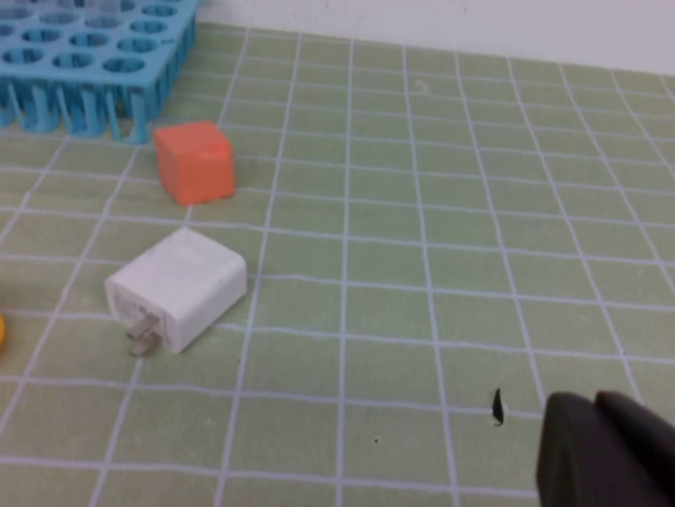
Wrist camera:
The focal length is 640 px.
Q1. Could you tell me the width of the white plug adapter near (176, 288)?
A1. 6.4cm

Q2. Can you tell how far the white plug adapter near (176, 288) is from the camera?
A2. 30.6cm

